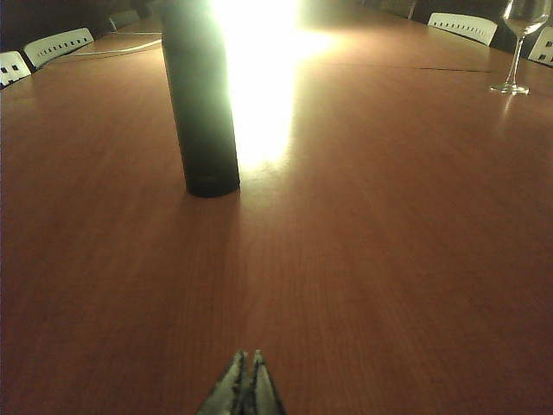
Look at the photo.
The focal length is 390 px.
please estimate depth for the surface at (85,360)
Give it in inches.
10.7 in
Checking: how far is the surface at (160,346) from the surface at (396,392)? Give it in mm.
159 mm
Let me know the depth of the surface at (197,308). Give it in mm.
307 mm
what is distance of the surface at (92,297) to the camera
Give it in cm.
32.6 cm
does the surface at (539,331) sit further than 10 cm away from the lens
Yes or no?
yes
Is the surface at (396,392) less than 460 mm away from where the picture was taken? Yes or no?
yes
